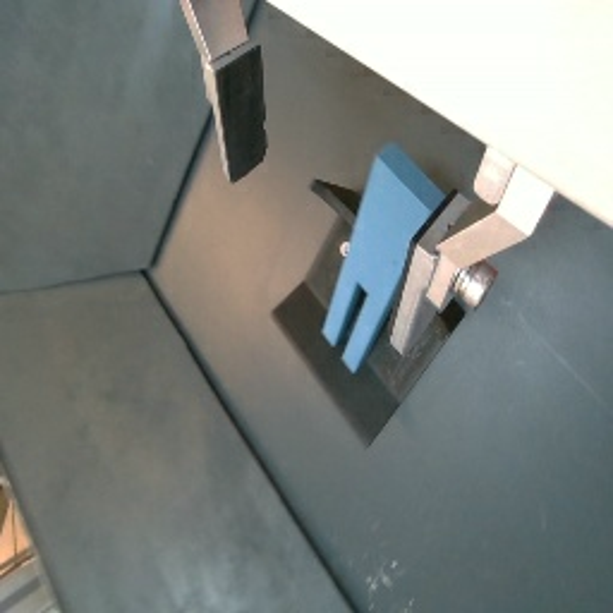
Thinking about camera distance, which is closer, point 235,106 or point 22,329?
point 235,106

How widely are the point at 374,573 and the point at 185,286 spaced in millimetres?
304

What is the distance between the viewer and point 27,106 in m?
0.37

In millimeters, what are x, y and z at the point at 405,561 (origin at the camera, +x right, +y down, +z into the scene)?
(95, 170, 330)

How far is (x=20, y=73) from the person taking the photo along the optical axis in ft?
1.17

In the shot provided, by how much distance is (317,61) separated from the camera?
331 millimetres

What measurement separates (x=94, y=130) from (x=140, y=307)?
15.5cm

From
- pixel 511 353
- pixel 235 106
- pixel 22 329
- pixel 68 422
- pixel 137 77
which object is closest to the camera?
pixel 235 106

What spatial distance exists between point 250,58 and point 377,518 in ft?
1.02

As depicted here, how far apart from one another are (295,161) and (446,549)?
0.944ft

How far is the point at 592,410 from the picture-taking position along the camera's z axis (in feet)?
0.83

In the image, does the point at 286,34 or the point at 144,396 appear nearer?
the point at 286,34

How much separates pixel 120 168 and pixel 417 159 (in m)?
0.31

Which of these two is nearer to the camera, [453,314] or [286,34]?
[453,314]

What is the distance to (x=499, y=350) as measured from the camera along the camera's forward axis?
0.28 metres

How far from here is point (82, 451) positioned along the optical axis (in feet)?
1.29

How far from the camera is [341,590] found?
1.201ft

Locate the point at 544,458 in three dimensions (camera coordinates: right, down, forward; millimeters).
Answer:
(178, 83, 268)

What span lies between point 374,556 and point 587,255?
10.02 inches

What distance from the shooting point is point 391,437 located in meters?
0.33

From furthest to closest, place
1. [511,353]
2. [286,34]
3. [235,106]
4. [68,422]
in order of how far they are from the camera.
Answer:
[68,422] → [286,34] → [511,353] → [235,106]

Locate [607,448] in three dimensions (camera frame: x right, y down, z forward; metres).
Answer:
(0.207, 0.072, 0.250)

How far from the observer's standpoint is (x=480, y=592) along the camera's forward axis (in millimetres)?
299
